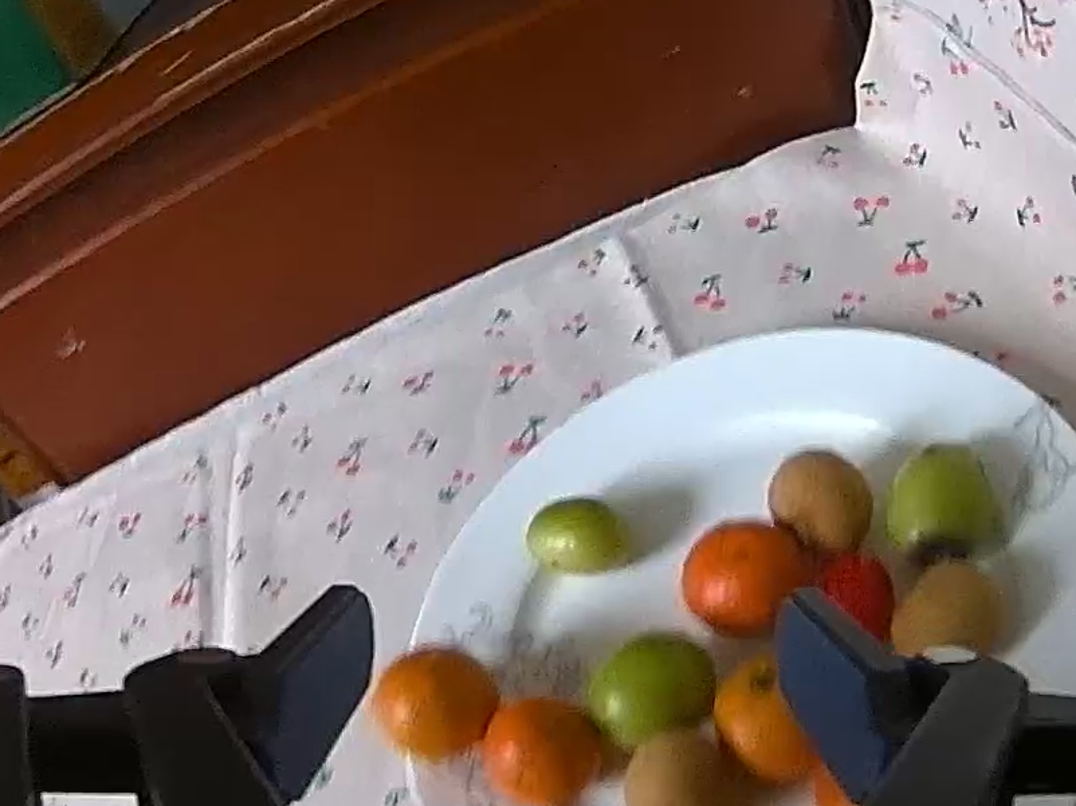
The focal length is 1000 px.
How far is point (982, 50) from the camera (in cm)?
30.5
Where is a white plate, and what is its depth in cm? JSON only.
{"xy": [684, 448], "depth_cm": 31.9}
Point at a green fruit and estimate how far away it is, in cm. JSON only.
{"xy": [654, 685], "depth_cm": 23.7}
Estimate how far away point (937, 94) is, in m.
0.354
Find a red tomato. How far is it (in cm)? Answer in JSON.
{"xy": [863, 576], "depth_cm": 24.4}
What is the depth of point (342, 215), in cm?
40.3
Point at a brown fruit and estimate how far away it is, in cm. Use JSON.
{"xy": [819, 491], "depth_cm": 25.8}
